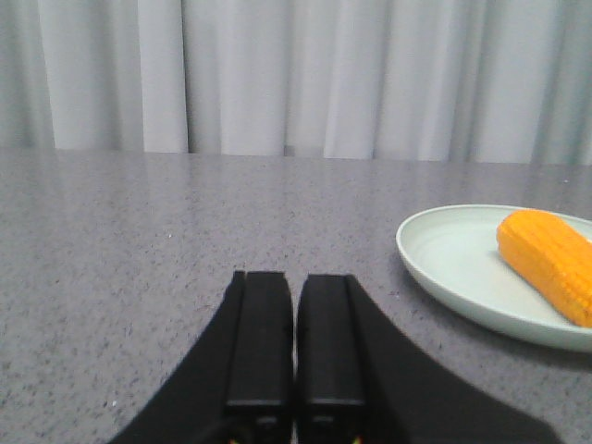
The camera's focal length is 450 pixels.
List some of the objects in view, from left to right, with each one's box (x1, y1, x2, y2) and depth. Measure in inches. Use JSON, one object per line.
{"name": "white curtain", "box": [0, 0, 592, 164], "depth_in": 26.9}
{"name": "white plate", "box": [396, 204, 592, 352], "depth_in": 15.1}
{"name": "orange corn cob", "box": [497, 209, 592, 327], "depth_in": 12.6}

